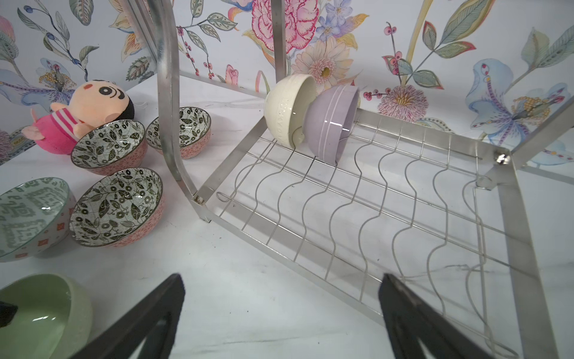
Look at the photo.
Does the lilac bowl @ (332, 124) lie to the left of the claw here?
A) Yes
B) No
B
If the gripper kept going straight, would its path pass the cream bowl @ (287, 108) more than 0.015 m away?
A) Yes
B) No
A
